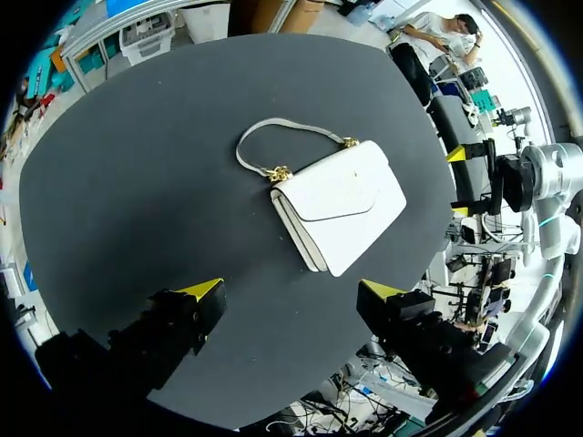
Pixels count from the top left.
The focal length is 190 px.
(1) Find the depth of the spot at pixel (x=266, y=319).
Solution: 9.7 in.
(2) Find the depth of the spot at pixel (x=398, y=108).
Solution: 16.8 in.
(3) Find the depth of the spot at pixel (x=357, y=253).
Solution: 9.6 in.
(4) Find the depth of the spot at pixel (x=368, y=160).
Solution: 10.7 in.
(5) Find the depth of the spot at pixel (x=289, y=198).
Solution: 8.6 in.
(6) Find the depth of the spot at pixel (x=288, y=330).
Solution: 10.1 in.
